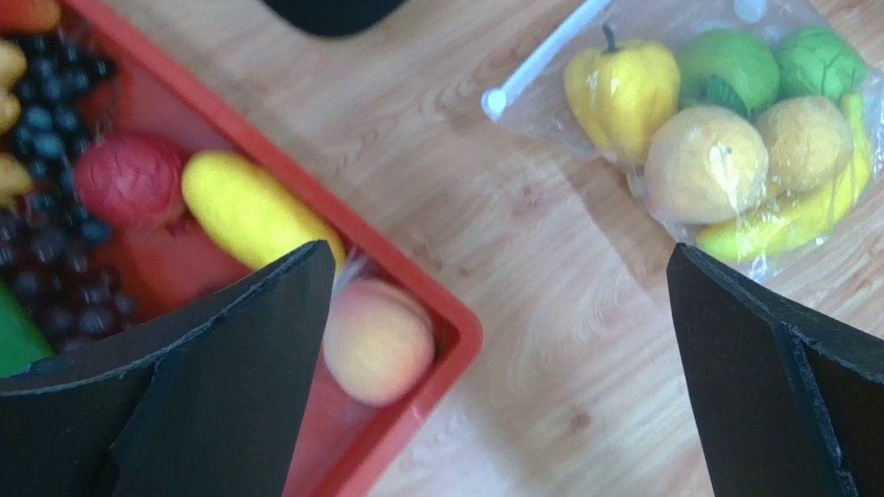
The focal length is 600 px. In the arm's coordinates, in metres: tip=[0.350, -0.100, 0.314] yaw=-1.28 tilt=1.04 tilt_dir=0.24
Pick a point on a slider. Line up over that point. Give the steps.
Slider: at (497, 101)
Spot straight below the gripper: (466, 271)
Error right in the image ≈ 0.022 m
Error up in the image ≈ 0.131 m
Image right, in the arm's axes = (cos(yaw), sin(yaw)) = (cos(-1.28), sin(-1.28)) = (0.287, -0.958)
Image up, in the arm's axes = (-sin(yaw), cos(yaw)) = (0.958, 0.287)
Move = error right * image right + error up * image up = 0.022 * (0.287, -0.958) + 0.131 * (0.958, 0.287) = (0.132, 0.017) m
Target = tip + move = (0.350, -0.100) + (0.132, 0.017) = (0.482, -0.083) m
Length of the move = sqrt(0.132^2 + 0.017^2) = 0.133 m
Lined up to begin with (within 0.02 m)? 0.133 >= 0.02, so no
